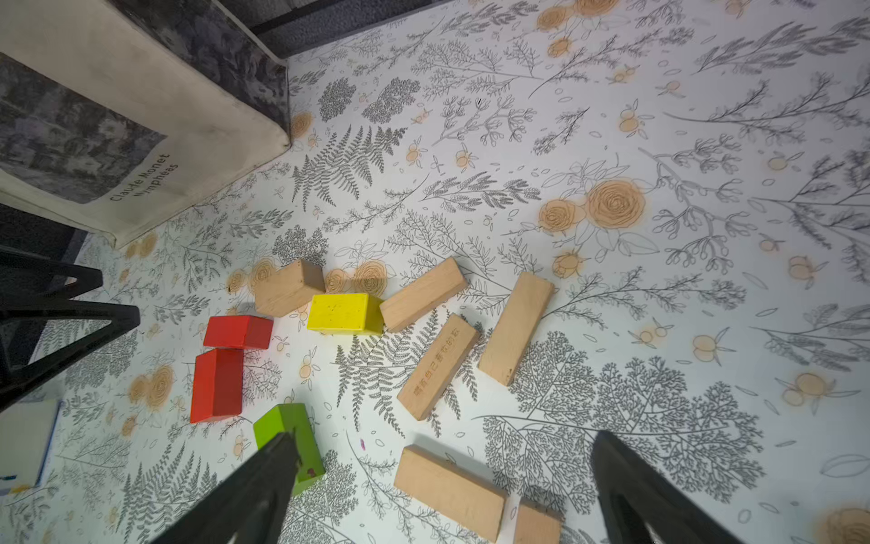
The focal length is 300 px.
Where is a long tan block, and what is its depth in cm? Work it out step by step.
Location: (430, 478)
Edge pixels: (399, 462), (501, 518)
Apparent span = sqrt((501 - 399)^2 + (518 - 462)^2) = 116 px
Actual span ≈ 7.4 cm
Depth = focal length * actual span / apparent span = 300 * 7.4 / 116 = 19.1 cm
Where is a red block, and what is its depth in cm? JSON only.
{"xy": [215, 403], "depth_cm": 28.4}
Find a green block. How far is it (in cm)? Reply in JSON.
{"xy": [285, 418], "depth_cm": 25.4}
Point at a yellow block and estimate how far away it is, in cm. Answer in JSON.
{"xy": [340, 314], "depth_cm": 25.9}
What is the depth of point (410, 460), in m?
0.217
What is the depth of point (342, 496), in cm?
24.1
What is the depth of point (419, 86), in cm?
34.8
